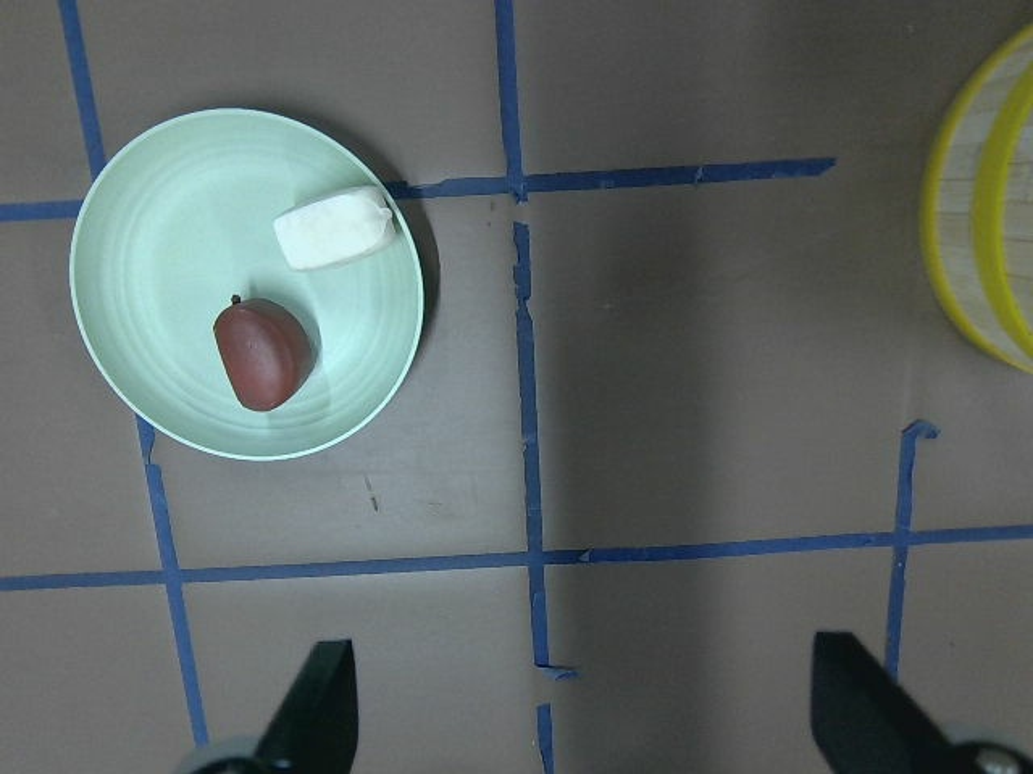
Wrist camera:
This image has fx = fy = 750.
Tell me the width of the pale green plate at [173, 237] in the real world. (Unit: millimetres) 198
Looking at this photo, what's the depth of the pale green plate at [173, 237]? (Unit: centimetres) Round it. 44
